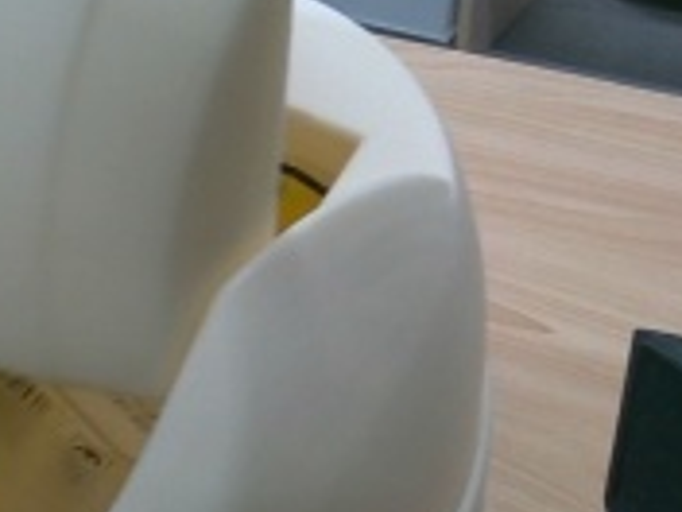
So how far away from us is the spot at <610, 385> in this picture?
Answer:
~11.6 in
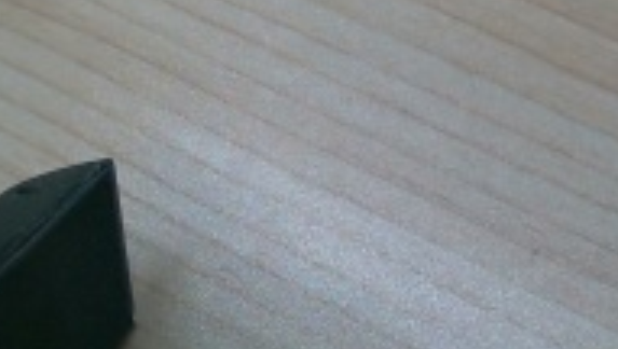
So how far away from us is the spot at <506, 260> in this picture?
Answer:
~4.0 in
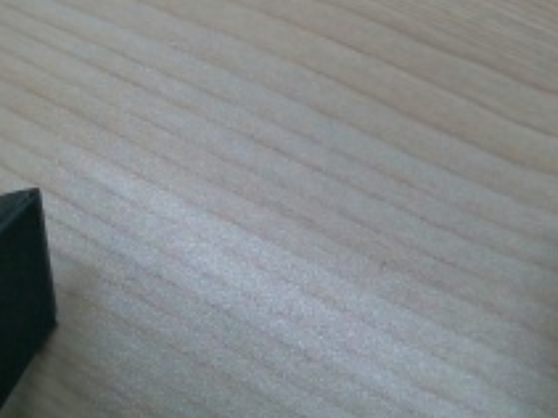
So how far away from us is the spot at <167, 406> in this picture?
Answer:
~3.8 in
